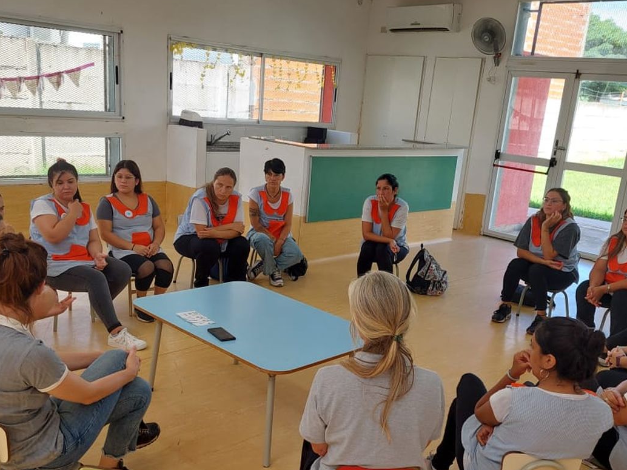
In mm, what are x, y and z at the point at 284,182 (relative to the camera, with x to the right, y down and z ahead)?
(-277, -499, 6108)

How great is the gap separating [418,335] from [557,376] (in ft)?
8.27

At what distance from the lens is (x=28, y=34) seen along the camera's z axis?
639 centimetres

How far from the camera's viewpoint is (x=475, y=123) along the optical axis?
8207 mm

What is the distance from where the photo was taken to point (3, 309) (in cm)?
186

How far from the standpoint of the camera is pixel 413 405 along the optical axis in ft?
5.83

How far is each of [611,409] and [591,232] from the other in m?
5.87

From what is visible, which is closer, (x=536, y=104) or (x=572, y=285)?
(x=572, y=285)

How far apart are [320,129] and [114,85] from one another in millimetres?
2915

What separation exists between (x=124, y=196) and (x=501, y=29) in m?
5.33

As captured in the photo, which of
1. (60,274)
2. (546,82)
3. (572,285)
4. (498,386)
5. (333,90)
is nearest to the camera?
(498,386)

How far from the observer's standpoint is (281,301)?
3.41 meters

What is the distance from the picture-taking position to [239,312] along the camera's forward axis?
318 cm

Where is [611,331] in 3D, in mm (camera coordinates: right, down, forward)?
(1997, 647, 4111)

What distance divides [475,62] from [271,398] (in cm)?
655

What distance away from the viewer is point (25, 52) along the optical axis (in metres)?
6.40

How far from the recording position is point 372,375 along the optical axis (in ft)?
5.74

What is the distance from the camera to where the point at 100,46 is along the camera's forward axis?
22.6 feet

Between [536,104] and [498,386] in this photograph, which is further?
[536,104]

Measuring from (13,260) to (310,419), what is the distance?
99 centimetres

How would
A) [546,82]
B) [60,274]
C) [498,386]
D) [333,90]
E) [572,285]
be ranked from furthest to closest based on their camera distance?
[333,90]
[546,82]
[572,285]
[60,274]
[498,386]

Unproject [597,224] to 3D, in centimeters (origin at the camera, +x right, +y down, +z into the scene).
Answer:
(339, -13, 741)

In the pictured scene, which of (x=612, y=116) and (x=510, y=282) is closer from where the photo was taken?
(x=510, y=282)
